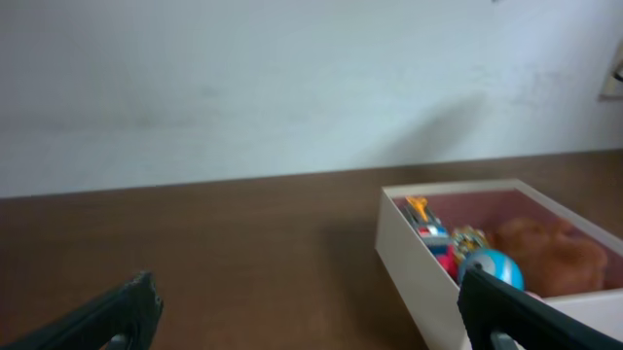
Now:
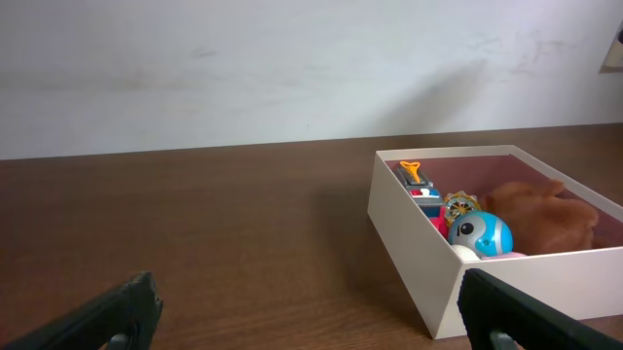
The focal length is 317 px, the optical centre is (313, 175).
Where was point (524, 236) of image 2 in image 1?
[534, 276]
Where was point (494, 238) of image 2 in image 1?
[503, 277]
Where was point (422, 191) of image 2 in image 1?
[430, 229]
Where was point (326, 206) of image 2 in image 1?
[334, 242]
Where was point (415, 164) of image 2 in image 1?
[422, 202]
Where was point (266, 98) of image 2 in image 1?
[272, 133]
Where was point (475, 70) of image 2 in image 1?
[476, 101]
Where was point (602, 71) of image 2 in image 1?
[600, 100]
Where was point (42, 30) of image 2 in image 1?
[61, 74]
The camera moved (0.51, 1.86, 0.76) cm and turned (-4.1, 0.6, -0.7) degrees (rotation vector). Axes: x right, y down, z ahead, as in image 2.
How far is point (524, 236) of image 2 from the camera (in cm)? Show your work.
Match in image 1: (534, 276)
Lens distortion: small
Corrected for the turn = (534, 276) rotated by (4.1, -0.6, 0.7) degrees = (524, 253)
Disparity in y = 253 - 236 = 17 px
Pixels from centre = 253 - 175 = 78 px
Depth = (focal length * move down - pixels from centre * move ahead) / disparity = (317 * 1.86 - 78 * 0.76) / 17 = (589.62 - 59.28) / 17 = 530.34 / 17 = 31.2 cm
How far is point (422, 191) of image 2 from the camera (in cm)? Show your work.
Match in image 1: (430, 229)
Lens distortion: small
Corrected for the turn = (430, 229) rotated by (4.1, -0.6, 0.7) degrees = (425, 207)
Disparity in y = 207 - 191 = 16 px
Pixels from centre = 207 - 175 = 32 px
Depth = (focal length * move down - pixels from centre * move ahead) / disparity = (317 * 1.86 - 32 * 0.76) / 16 = (589.62 - 24.32) / 16 = 565.3 / 16 = 35.3 cm
